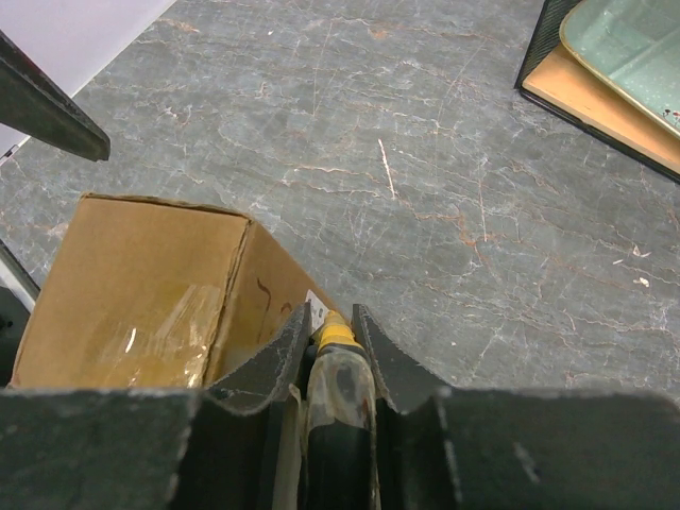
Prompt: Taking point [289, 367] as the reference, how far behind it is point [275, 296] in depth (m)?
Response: 0.066

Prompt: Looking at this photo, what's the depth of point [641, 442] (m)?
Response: 0.032

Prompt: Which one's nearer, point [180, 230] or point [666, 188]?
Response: point [180, 230]

